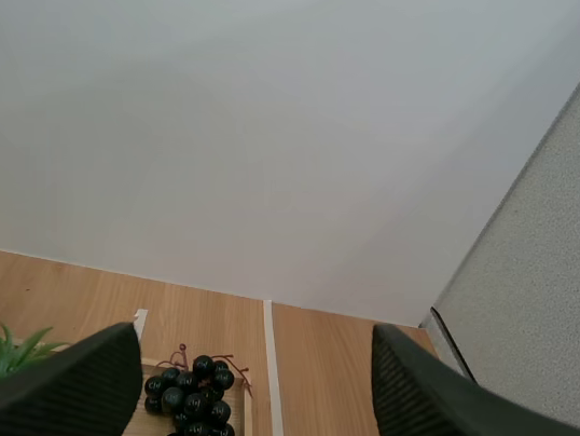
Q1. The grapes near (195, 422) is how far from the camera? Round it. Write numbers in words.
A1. Thirty-six centimetres.

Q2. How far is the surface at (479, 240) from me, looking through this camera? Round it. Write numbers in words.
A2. Fifty-nine centimetres.

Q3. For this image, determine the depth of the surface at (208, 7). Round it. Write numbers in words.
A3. Forty-one centimetres.

